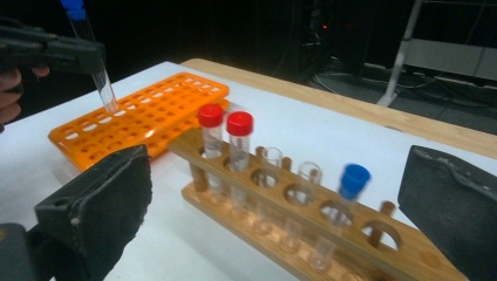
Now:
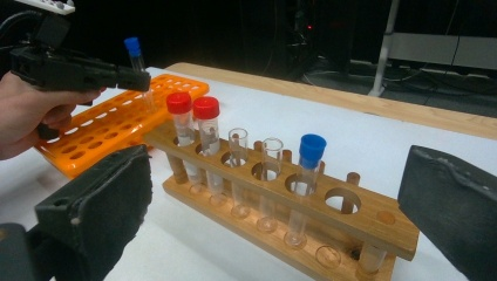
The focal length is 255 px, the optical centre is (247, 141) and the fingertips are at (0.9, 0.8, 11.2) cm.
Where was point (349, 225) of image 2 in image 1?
[390, 264]
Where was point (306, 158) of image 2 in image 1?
[347, 189]
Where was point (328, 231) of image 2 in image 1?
[355, 258]
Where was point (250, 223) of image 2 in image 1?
[272, 240]
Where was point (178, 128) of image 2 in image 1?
[207, 140]
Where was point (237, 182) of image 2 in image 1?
[266, 202]
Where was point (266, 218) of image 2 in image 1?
[289, 236]
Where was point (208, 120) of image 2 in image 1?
[241, 136]
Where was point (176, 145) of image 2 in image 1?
[201, 156]
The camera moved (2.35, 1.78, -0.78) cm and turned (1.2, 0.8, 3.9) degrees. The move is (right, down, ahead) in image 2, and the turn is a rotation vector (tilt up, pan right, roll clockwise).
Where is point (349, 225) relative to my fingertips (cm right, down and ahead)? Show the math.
In image 1: (390, 264)
Lens distortion: small
Corrected for the turn = (390, 264) rotated by (-1.2, -0.8, -3.9) degrees = (395, 260)
Disparity in x = 395 - 349 = 46 px
Pixels from centre = 395 - 247 = 148 px
Depth = (focal length × move right - pixels from centre × move ahead) / disparity = (255 × 2.35 - 148 × (-0.78)) / 46 = (599.25 - (-115.44)) / 46 = 714.69 / 46 = 15.5 cm
Right of the camera = (x - centre x) × depth / focal length = (349 - 247) × 15.5 / 255 = 6.2 cm
Down from the camera = (y - centre y) × depth / focal length = (225 - 141) × 15.5 / 255 = 5.1 cm
Offset = (right, down, depth) - fingertips = (6.2, 5.1, 15.5) - (0.9, 0.8, 11.2) = (5.3, 4.3, 4.3) cm
Between the fingers? no
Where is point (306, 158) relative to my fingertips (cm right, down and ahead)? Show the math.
In image 1: (347, 189)
Lens distortion: small
Corrected for the turn = (347, 189) rotated by (-1.2, -0.8, -3.9) degrees = (346, 187)
Disparity in x = 346 - 306 = 40 px
Pixels from centre = 346 - 247 = 99 px
Depth = (focal length × move right - pixels from centre × move ahead) / disparity = (255 × 2.35 - 99 × (-0.78)) / 40 = (599.25 - (-77.22)) / 40 = 676.47 / 40 = 16.9 cm
Right of the camera = (x - centre x) × depth / focal length = (306 - 247) × 16.9 / 255 = 3.9 cm
Down from the camera = (y - centre y) × depth / focal length = (158 - 141) × 16.9 / 255 = 1.1 cm
Offset = (right, down, depth) - fingertips = (3.9, 1.1, 16.9) - (0.9, 0.8, 11.2) = (3.0, 0.3, 5.7) cm
Between the fingers? no
